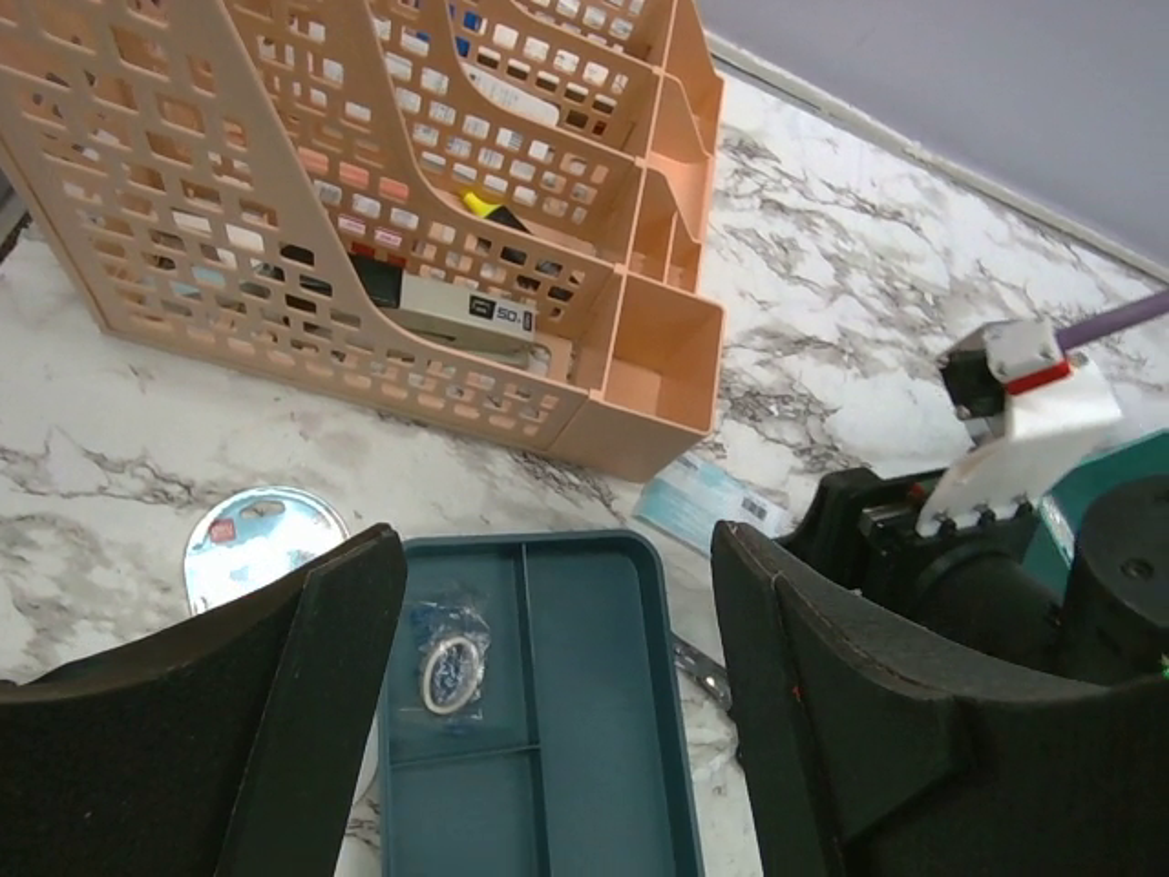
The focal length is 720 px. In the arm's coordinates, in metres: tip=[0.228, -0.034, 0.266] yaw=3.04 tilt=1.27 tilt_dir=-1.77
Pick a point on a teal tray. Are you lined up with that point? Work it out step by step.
Teal tray: at (567, 784)
Going straight down, the gripper lands at: (434, 652)
Error right in the image ≈ 0.075 m
Error up in the image ≈ -0.064 m
Image right, in the arm's axes = (cos(yaw), sin(yaw)) = (cos(3.04), sin(3.04)) = (-0.995, 0.101)
Image up, in the arm's axes = (-sin(yaw), cos(yaw)) = (-0.101, -0.995)
Move = error right * image right + error up * image up = 0.075 * (-0.995, 0.101) + (-0.064) * (-0.101, -0.995) = (-0.068, 0.071) m
Goal = tip + move = (0.228, -0.034) + (-0.068, 0.071) = (0.160, 0.037) m
Distance to move = sqrt((-0.068)^2 + 0.071^2) = 0.098 m
Lined up (within 0.02 m)? 0.098 >= 0.02, so no
